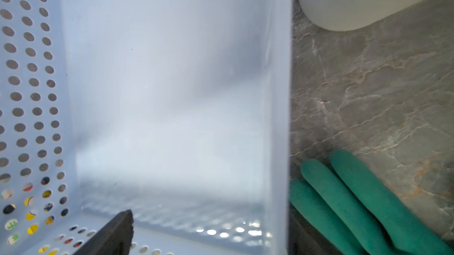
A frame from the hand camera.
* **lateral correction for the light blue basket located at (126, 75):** Left.
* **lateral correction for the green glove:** Right.
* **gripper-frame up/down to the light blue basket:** Up by 5.0 centimetres.
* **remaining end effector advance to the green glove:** 1.5 centimetres.
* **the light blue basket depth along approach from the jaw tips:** 11.8 centimetres.
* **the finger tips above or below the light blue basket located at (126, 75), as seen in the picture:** Below.
